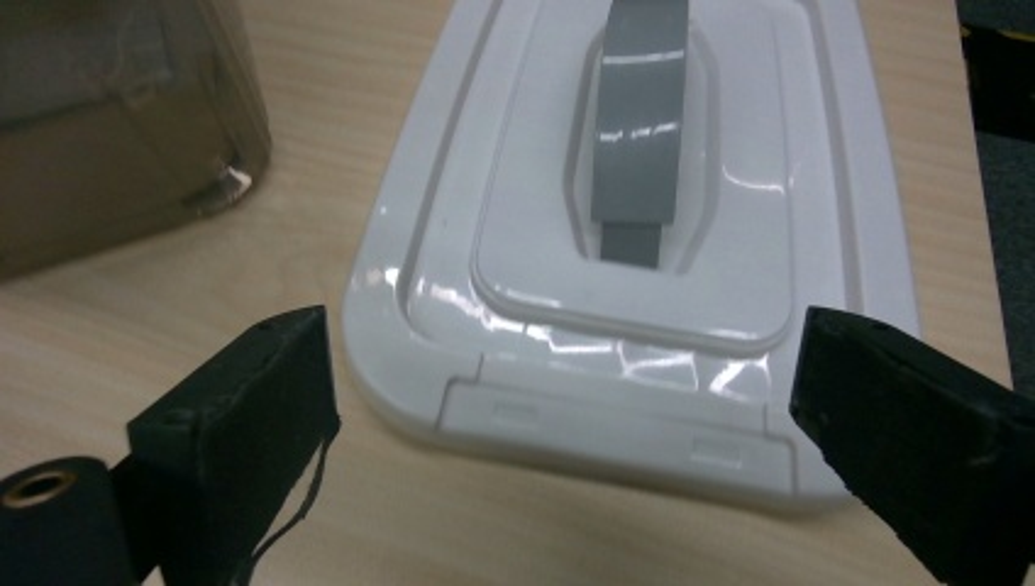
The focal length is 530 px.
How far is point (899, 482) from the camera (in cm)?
7.2
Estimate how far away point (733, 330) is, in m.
0.15
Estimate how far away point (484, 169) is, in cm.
19.4
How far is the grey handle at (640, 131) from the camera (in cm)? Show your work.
Real span ~ 2.4 cm
Edges: (597, 128), (680, 135)
Span in the image = sqrt((680 - 597)**2 + (135 - 128)**2) = 83 px
Distance from the camera = focal length * real span / span in the image = 530 * 2.4 / 83 = 15.3 cm
